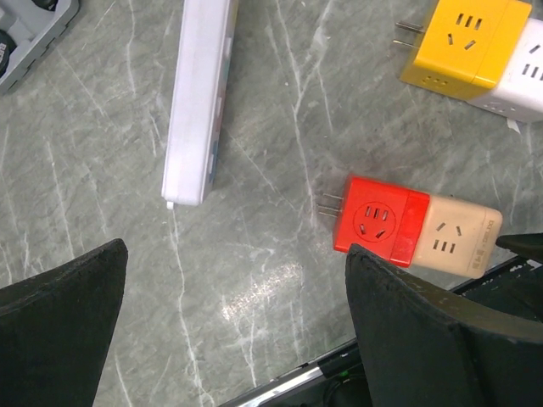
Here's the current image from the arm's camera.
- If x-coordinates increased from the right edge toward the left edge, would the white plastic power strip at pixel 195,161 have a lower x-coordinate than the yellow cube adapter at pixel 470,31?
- no
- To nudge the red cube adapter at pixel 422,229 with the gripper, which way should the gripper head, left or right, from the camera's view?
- right
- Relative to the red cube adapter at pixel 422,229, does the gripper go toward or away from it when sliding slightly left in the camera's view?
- away from
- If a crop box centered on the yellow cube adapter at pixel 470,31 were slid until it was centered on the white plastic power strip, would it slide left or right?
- left
